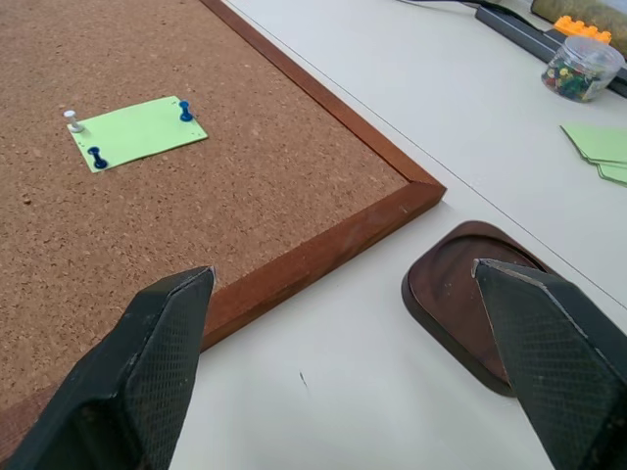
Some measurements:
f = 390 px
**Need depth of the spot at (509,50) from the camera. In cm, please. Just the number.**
45.3

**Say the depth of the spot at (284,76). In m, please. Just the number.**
0.317

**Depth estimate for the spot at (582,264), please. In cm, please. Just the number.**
26.7

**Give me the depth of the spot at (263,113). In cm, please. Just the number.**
28.5

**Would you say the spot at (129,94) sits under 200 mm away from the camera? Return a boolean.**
false

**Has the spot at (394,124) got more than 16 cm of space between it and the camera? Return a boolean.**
true

